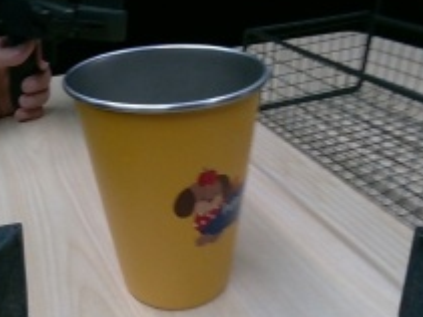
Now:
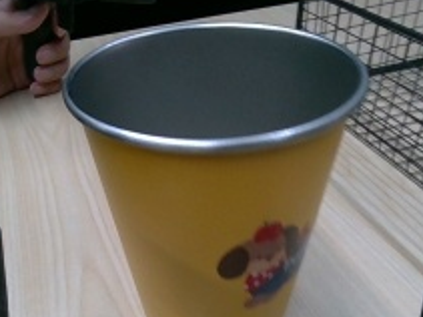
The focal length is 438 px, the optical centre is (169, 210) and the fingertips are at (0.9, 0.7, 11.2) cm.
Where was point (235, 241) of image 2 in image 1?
[184, 185]
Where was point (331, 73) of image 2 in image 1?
[250, 72]
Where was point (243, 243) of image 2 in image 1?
[190, 186]
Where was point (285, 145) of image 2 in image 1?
[215, 107]
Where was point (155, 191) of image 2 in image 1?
[128, 145]
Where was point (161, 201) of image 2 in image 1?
[133, 153]
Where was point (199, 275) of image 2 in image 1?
[161, 216]
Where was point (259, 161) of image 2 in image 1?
[198, 119]
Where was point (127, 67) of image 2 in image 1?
[107, 72]
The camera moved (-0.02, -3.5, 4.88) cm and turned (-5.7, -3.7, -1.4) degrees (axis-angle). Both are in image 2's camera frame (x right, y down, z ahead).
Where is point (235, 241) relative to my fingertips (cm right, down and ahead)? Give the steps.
In image 1: (184, 185)
Lens distortion: small
Without the rotation = (184, 185) rotated by (5.7, 3.7, 1.4) degrees = (214, 141)
Parallax in y = 141 − 241 = -100 px
Pixels from centre = 141 − 210 = -69 px
Depth = (focal length × move down − pixels from centre × move ahead) / parallax = (438 × (-3.5) − (-69) × 4.88) / (-100) = (-1533 − (-336.72)) / (-100) = -1196.28 / (-100) = 12.0 cm
Right of the camera = (x − centre x) × depth / focal length = (235 − 169) × 12.0 / 438 = 1.8 cm
Down from the camera = (y − centre y) × depth / focal length = (241 − 210) × 12.0 / 438 = 0.8 cm
From the fingertips = (right, down, depth) − fingertips = (1.8, 0.8, 12.0) − (0.9, 0.7, 11.2) = (0.9, 0.1, 0.8) cm
If I closed now, would that point be between the fingertips? maybe
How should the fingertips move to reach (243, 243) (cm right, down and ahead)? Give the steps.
In image 1: (190, 186)
Lens distortion: small
Without the rotation = (190, 186) rotated by (5.7, 3.7, 1.4) degrees = (220, 143)
Parallax in y = 143 − 243 = -100 px
Pixels from centre = 143 − 210 = -67 px
Depth = (focal length × move down − pixels from centre × move ahead) / parallax = (438 × (-3.5) − (-67) × 4.88) / (-100) = (-1533 − (-326.96)) / (-100) = -1206.04 / (-100) = 12.1 cm
Right of the camera = (x − centre x) × depth / focal length = (243 − 169) × 12.1 / 438 = 2.0 cm
Down from the camera = (y − centre y) × depth / focal length = (243 − 210) × 12.1 / 438 = 0.9 cm
From the fingertips = (right, down, depth) − fingertips = (2.0, 0.9, 12.1) − (0.9, 0.7, 11.2) = (1.1, 0.2, 0.9) cm
If I closed now, would that point be between the fingertips? maybe
